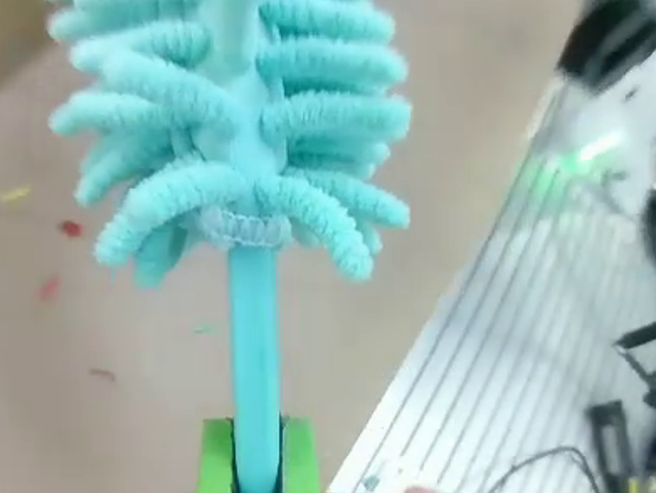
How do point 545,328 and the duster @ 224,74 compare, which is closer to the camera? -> duster @ 224,74
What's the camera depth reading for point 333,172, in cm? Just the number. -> 11.5
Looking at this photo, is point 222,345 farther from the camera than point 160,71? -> Yes.
